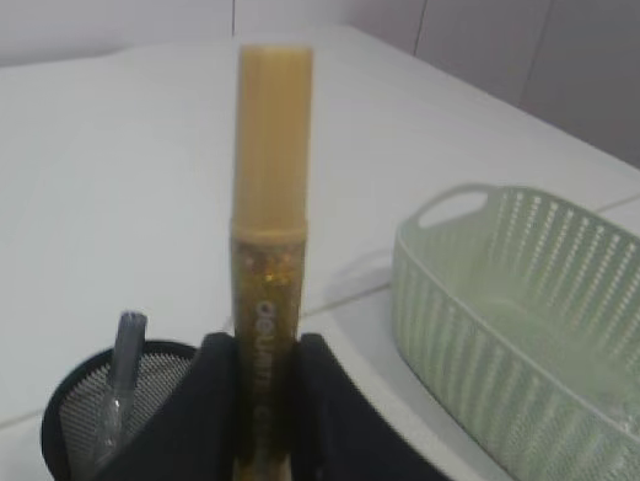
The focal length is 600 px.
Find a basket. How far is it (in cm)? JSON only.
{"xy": [528, 313], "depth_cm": 46.3}
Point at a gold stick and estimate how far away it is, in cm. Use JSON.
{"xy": [270, 201], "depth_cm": 10.0}
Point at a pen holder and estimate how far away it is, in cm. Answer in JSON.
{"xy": [86, 415], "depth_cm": 27.2}
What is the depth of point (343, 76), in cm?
86.3
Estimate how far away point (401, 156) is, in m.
0.68
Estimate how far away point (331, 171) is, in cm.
63.8
